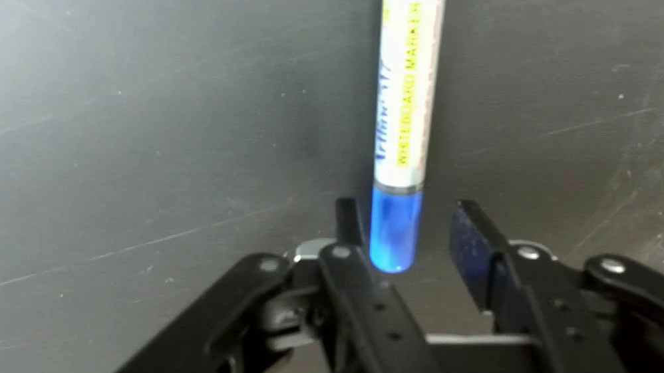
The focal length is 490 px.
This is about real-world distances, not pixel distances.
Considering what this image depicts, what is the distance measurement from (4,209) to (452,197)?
16.9cm

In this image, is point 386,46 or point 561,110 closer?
point 386,46

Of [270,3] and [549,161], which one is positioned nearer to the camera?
[270,3]

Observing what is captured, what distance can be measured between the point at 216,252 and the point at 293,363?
71mm

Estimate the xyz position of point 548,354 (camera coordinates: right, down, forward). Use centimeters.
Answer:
(3.8, 2.9, 8.6)

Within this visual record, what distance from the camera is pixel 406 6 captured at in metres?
0.139

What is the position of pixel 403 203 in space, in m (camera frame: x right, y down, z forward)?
(0.024, 0.006, 0.169)

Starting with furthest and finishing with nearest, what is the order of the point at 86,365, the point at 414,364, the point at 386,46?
the point at 86,365
the point at 386,46
the point at 414,364

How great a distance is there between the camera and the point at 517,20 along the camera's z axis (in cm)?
16.4

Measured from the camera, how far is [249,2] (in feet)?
0.499

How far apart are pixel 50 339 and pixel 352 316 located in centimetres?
17.3

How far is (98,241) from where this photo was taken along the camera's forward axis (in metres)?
0.187

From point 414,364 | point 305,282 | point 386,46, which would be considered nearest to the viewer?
point 414,364

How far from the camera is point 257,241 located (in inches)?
7.68

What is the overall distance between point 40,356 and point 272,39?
171 millimetres

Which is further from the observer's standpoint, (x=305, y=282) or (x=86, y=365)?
(x=86, y=365)

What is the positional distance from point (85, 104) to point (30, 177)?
0.036 meters

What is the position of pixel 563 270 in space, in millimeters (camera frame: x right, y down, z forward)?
(58, 21, 125)

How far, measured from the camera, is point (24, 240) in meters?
0.183

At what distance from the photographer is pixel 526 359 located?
9.3cm

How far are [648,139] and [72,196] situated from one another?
21.9 cm

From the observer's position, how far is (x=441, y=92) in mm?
174

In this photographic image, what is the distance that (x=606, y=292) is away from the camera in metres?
0.119
